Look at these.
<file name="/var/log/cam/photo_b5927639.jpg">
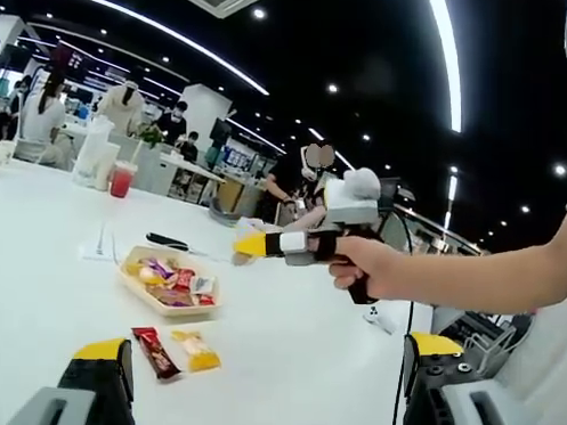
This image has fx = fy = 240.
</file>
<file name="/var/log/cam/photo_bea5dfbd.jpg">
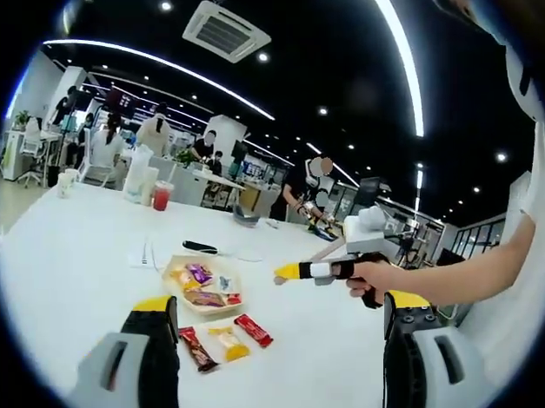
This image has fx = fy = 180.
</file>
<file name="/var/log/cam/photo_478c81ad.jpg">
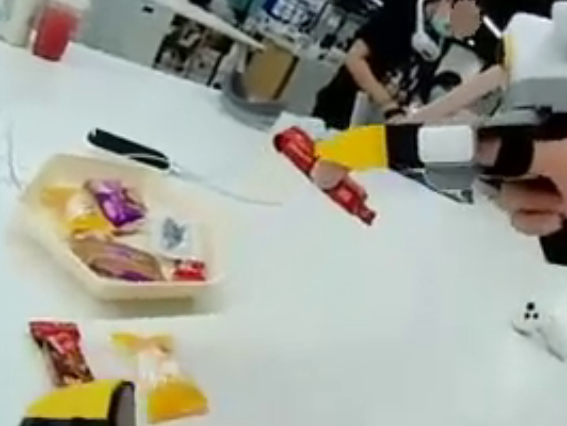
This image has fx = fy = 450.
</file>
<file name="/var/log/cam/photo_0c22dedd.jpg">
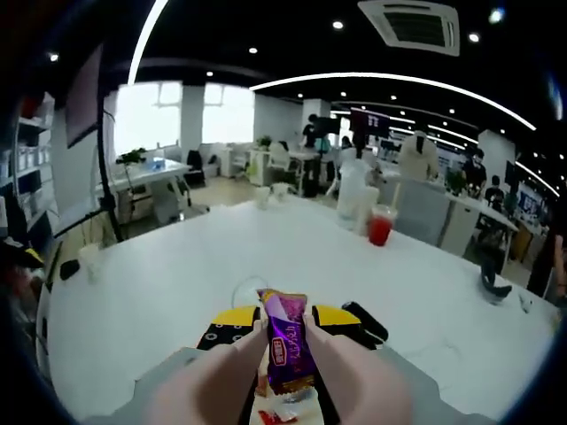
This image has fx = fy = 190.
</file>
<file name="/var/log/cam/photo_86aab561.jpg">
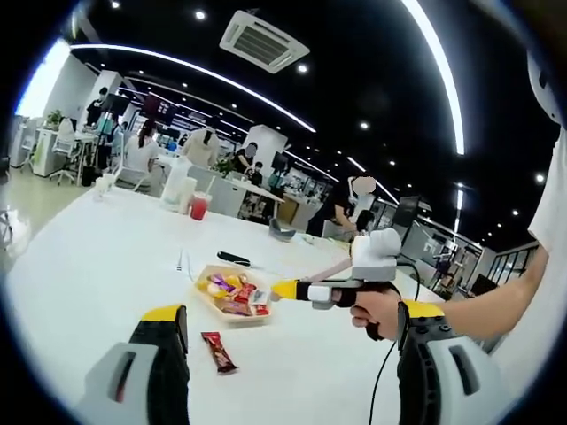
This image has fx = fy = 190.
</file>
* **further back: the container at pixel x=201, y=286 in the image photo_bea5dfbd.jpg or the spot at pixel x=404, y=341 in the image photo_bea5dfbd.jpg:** The container at pixel x=201, y=286 in the image photo_bea5dfbd.jpg
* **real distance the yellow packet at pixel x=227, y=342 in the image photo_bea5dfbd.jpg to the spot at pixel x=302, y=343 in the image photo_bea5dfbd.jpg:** 16.8 cm
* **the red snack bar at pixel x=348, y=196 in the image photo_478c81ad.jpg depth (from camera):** 28.7 cm
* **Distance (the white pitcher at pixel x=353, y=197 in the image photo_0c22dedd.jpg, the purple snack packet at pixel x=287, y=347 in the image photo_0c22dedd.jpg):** 63.4 cm
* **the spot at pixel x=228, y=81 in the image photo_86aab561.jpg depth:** 276.5 cm
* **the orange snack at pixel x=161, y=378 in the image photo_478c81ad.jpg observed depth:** 28.6 cm
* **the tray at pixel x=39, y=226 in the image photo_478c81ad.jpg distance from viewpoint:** 34.6 cm
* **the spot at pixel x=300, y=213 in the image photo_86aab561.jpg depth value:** 503.5 cm
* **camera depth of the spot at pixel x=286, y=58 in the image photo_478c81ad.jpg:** 464.5 cm
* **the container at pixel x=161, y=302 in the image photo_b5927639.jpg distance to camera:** 34.6 cm
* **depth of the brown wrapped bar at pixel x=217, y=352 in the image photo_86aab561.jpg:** 24.3 cm
